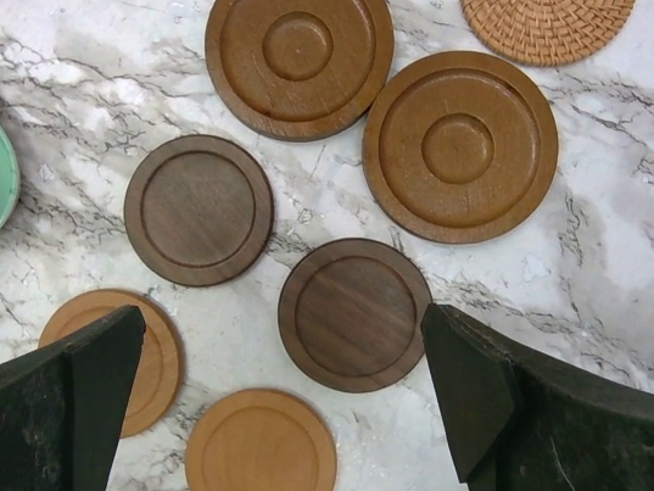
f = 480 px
(1) Estimate depth: the spot at pixel (453, 22). Give it in centimeters.
Solution: 29 cm
(2) Is the spot at pixel (480, 406) located more distant from the camera compared to the spot at pixel (465, 50)? Write 1 for yes and 0 for no.
Solution: 0
(3) quick q: the spot at pixel (552, 330) farther from cam than the spot at pixel (90, 474)? Write 1 for yes and 0 for no.
Solution: 1
(4) In three-dimensional space, how far apart are the spot at pixel (519, 144) and the spot at pixel (552, 330) in centimeters?
Solution: 11 cm
(5) the depth at the spot at pixel (403, 184) in centimeters?
Solution: 28 cm
